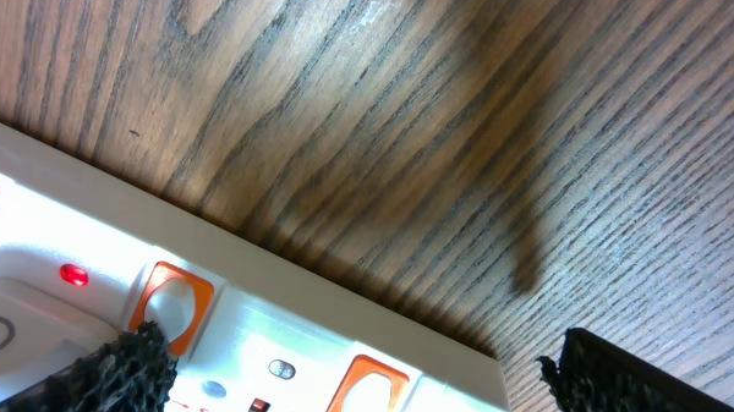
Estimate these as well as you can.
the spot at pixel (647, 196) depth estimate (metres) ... 0.093
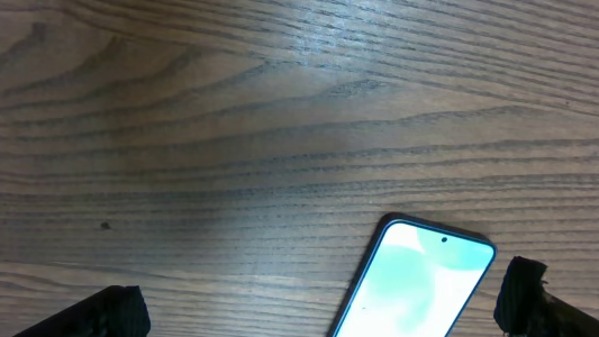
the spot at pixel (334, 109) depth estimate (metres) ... 0.179
